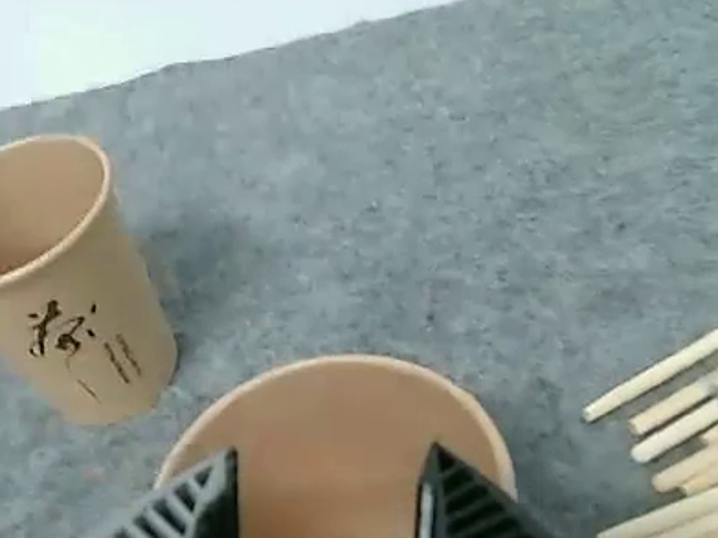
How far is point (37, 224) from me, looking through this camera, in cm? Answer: Point (37, 224) sits about 27.2 cm away.
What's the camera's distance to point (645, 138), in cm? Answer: 32.1 cm or so.
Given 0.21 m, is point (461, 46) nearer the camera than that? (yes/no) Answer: no
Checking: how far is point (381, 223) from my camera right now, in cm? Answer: That's 31.5 cm.
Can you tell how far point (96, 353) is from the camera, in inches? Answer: 9.8 in.
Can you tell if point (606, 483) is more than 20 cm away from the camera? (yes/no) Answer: yes
